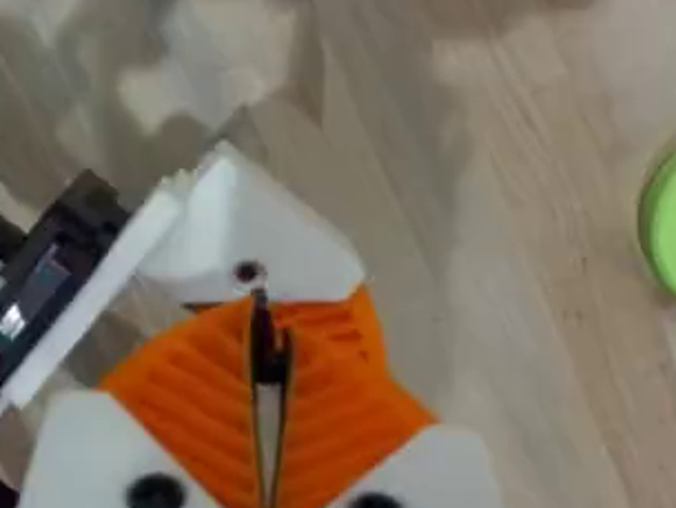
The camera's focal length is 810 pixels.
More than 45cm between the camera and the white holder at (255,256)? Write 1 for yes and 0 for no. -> 0
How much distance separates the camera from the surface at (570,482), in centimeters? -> approx. 44.4cm
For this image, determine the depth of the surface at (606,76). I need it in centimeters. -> approx. 37.9cm
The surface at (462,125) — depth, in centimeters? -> approx. 38.4cm
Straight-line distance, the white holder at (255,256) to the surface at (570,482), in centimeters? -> approx. 29.3cm
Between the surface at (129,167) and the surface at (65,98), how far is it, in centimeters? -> approx. 4.4cm
